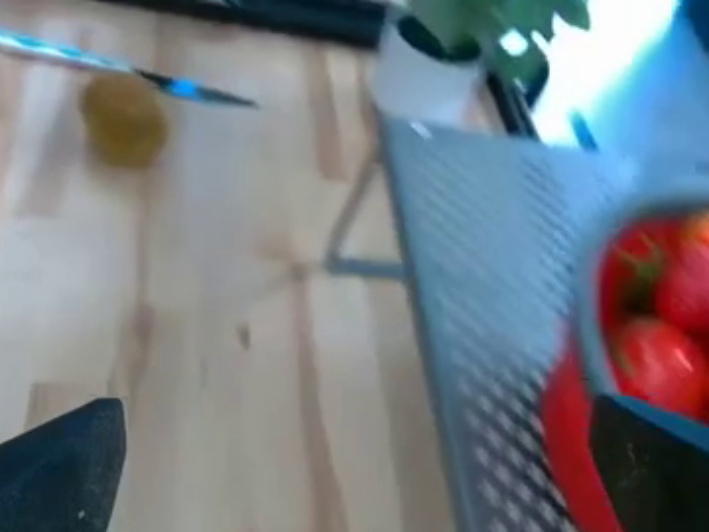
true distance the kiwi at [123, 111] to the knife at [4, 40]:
16.8 centimeters
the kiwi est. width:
5.6 centimeters
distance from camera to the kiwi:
45.7 centimeters
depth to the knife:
53.4 centimeters
